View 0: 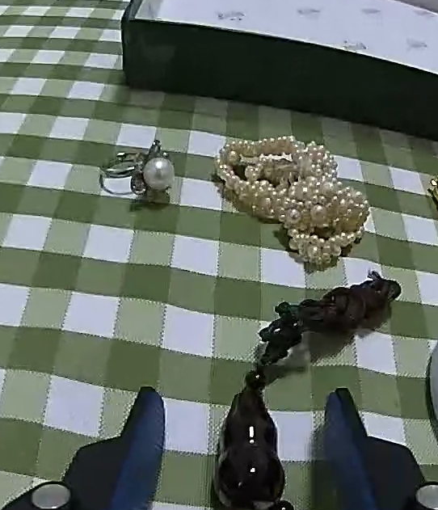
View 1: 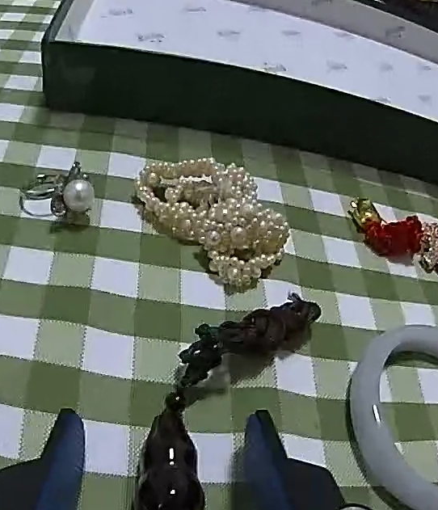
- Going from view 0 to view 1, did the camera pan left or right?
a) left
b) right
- b
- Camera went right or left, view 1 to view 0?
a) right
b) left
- b
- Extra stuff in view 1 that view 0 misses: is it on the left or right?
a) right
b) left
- a
